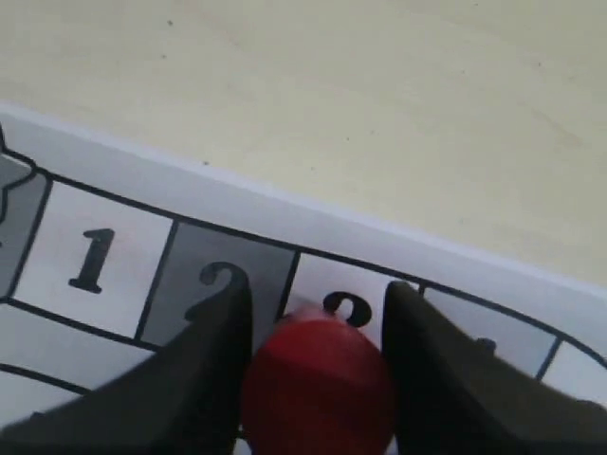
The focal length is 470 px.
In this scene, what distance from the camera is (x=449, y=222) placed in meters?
0.173

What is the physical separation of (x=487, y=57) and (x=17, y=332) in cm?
20.0

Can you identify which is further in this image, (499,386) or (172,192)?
(172,192)

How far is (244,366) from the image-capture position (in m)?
0.108

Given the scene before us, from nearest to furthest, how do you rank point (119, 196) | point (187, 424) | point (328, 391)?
point (187, 424) → point (328, 391) → point (119, 196)

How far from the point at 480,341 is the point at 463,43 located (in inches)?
4.40

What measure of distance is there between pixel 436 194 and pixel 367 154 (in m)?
0.030

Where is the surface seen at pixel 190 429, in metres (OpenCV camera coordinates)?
(-0.015, 0.030, 0.064)

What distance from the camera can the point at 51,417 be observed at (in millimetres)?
60

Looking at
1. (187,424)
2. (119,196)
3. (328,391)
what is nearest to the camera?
(187,424)

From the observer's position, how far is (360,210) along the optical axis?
0.173 metres

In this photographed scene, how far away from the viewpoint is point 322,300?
0.169 m

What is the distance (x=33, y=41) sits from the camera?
0.179 m

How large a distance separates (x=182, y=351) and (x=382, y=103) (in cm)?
12.6

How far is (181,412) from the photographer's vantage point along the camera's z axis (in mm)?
61

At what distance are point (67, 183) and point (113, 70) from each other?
4.6 centimetres

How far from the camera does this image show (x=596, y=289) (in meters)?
0.170

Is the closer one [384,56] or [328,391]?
[328,391]

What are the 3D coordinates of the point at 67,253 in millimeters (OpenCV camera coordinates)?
(-85, 16, 170)

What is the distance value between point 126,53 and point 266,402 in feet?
0.458

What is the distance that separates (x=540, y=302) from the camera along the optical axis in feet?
0.556

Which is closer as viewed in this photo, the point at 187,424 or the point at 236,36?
the point at 187,424

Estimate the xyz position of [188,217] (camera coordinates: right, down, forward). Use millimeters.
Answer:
(-42, 3, 172)
